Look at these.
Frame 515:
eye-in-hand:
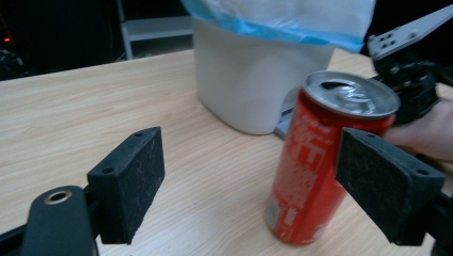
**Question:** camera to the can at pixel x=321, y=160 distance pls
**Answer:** approx. 0.15m

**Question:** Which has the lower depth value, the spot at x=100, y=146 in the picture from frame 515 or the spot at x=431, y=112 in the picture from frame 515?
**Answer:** the spot at x=431, y=112 in the picture from frame 515

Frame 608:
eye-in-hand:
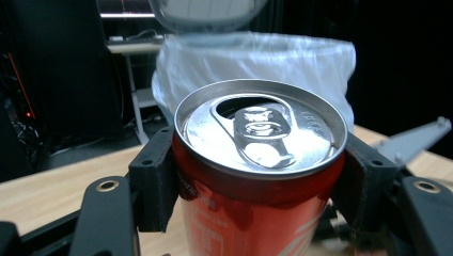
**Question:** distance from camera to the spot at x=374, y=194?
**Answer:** approx. 0.07m

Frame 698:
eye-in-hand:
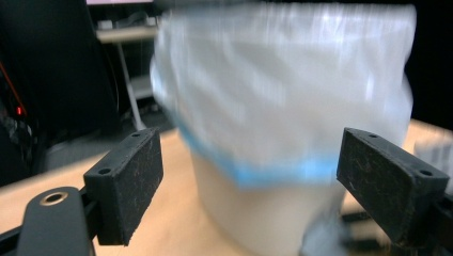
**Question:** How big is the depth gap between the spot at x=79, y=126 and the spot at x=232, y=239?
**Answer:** approx. 1.32m

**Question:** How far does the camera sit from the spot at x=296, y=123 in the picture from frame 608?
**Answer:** approx. 0.09m

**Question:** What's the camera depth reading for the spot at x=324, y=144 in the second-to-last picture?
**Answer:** approx. 0.08m

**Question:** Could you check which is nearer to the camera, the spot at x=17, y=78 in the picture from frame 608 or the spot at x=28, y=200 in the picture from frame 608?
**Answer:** the spot at x=28, y=200 in the picture from frame 608

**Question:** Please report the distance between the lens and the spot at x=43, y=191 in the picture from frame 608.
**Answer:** approx. 0.39m

